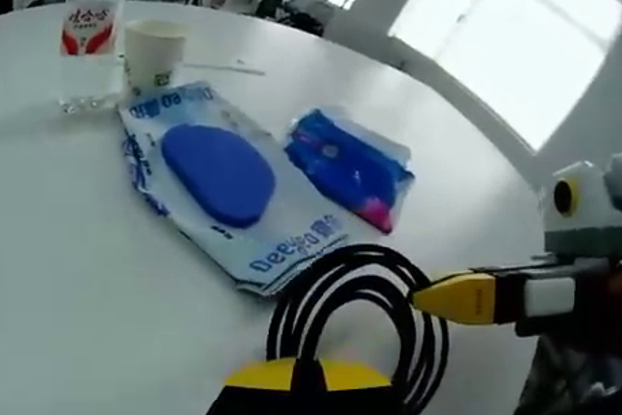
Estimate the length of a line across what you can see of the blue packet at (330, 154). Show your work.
Physical size ≈ 13.3 cm
Endpoints: (292, 131), (402, 198)
Size in the image = √((402 - 292)² + (198 - 131)²) = 129 px
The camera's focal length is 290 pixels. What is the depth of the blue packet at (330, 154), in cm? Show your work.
Distance from the camera = focal length · physical size / size in the image = 290 · 13.3 / 129 = 29.9 cm
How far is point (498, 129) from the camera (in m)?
1.91
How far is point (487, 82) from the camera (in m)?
1.97
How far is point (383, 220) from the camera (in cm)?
28.0
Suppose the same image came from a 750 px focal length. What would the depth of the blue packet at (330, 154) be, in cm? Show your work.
Distance from the camera = focal length · physical size / size in the image = 750 · 13.3 / 129 = 77.3 cm
